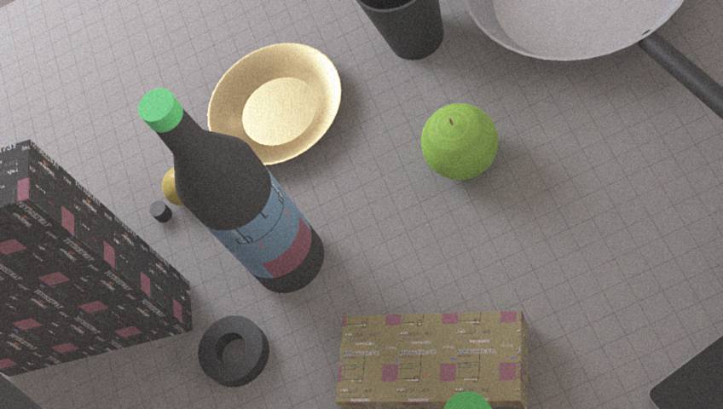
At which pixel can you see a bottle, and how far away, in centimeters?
(236,198), 90.3 centimeters

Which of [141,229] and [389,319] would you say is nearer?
[389,319]

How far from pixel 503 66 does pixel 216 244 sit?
0.351m

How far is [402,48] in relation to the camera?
3.691 feet

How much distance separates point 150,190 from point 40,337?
211 millimetres

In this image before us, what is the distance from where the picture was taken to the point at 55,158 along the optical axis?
1.230 meters

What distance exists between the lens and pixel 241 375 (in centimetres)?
101.8

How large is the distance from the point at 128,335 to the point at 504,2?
52.3 cm

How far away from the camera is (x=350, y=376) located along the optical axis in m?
0.965

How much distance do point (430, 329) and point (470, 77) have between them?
0.961 feet

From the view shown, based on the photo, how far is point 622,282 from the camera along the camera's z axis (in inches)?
38.24

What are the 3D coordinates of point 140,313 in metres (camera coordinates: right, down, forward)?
(-0.212, 0.104, 1.024)

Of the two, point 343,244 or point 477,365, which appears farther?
point 343,244

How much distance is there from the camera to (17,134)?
1264mm

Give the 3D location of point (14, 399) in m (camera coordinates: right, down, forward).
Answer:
(-0.230, 0.129, 0.708)

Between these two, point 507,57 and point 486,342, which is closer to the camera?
point 486,342

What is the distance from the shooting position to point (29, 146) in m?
0.843

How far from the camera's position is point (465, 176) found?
1031mm
